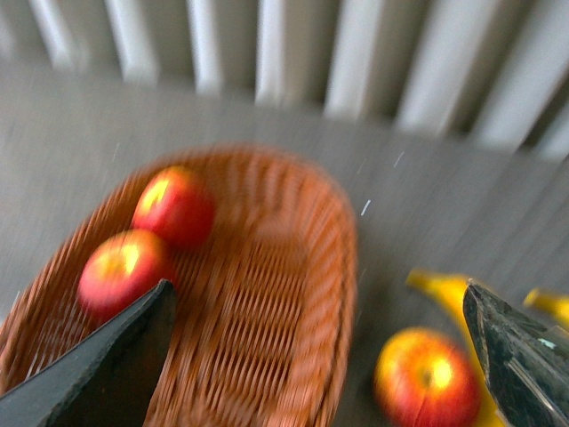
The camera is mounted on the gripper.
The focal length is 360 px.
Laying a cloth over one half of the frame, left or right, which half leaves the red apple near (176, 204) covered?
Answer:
Left
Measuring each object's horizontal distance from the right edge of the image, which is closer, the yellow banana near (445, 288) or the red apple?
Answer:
The yellow banana
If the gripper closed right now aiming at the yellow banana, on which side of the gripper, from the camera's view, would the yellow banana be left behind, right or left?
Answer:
Right
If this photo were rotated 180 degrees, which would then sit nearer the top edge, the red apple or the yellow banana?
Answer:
The yellow banana
